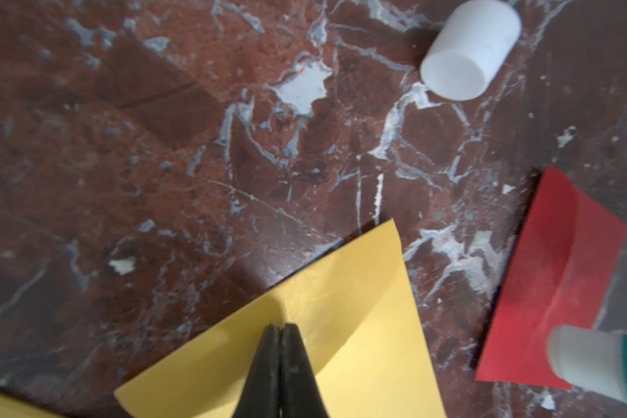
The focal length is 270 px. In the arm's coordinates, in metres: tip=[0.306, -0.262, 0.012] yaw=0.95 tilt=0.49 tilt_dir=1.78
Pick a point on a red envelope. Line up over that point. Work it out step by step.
Red envelope: pixel (571, 241)
Where the gripper would land: (275, 330)
Error right in the picture ~ 0.166 m
Error up in the picture ~ 0.015 m
Picture right, in the arm's axes = (cos(yaw), sin(yaw)) = (cos(0.95), sin(0.95)) = (0.582, 0.813)
Picture up, in the arm's axes = (-sin(yaw), cos(yaw)) = (-0.813, 0.582)
Move = error right * picture right + error up * picture up = 0.166 * (0.582, 0.813) + 0.015 * (-0.813, 0.582) = (0.084, 0.144) m
Goal = tip + move = (0.306, -0.262) + (0.084, 0.144) = (0.390, -0.118) m
Distance to move = sqrt(0.084**2 + 0.144**2) = 0.167 m
Lined up before the move (within 0.02 m)? 0.167 >= 0.02, so no
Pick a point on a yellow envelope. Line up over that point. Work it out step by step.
Yellow envelope: pixel (346, 299)
Where the gripper would land: (275, 330)
Error right in the picture ~ 0.030 m
Error up in the picture ~ 0.007 m
Picture right, in the arm's axes = (cos(yaw), sin(yaw)) = (cos(0.95), sin(0.95)) = (0.582, 0.813)
Picture up, in the arm's axes = (-sin(yaw), cos(yaw)) = (-0.813, 0.582)
Move = error right * picture right + error up * picture up = 0.030 * (0.582, 0.813) + 0.007 * (-0.813, 0.582) = (0.012, 0.028) m
Goal = tip + move = (0.306, -0.262) + (0.012, 0.028) = (0.318, -0.234) m
Distance to move = sqrt(0.012**2 + 0.028**2) = 0.030 m
Lined up before the move (within 0.02 m)? 0.030 >= 0.02, so no
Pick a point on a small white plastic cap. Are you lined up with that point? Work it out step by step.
Small white plastic cap: pixel (476, 40)
Where the gripper would land: (275, 330)
Error right in the picture ~ 0.063 m
Error up in the picture ~ 0.096 m
Picture right, in the arm's axes = (cos(yaw), sin(yaw)) = (cos(0.95), sin(0.95)) = (0.582, 0.813)
Picture up, in the arm's axes = (-sin(yaw), cos(yaw)) = (-0.813, 0.582)
Move = error right * picture right + error up * picture up = 0.063 * (0.582, 0.813) + 0.096 * (-0.813, 0.582) = (-0.041, 0.107) m
Goal = tip + move = (0.306, -0.262) + (-0.041, 0.107) = (0.265, -0.155) m
Distance to move = sqrt((-0.041)**2 + 0.107**2) = 0.115 m
Lined up (within 0.02 m)? 0.115 >= 0.02, so no
